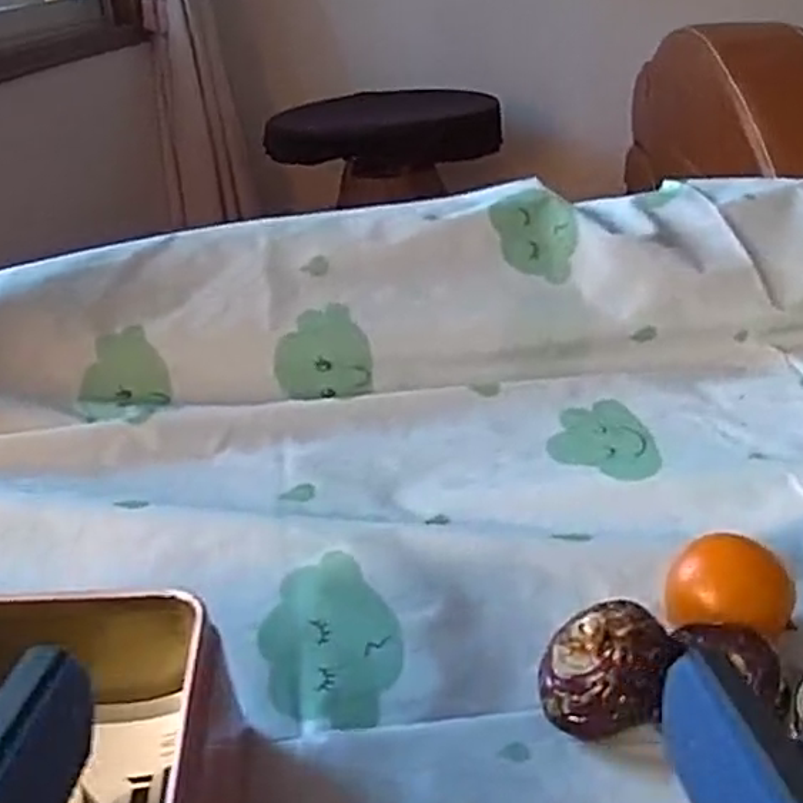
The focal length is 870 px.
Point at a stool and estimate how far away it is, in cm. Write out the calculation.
Pixel: (387, 137)
Edges: (270, 158), (501, 135)
Span in the image = sqrt((501 - 270)^2 + (158 - 135)^2) = 232 px
Actual span ≈ 56.2 cm
Depth = focal length * actual span / span in the image = 870 * 56.2 / 232 = 210.8 cm
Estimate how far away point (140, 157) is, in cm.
215.1
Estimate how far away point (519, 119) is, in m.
2.38
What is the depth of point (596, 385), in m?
0.38
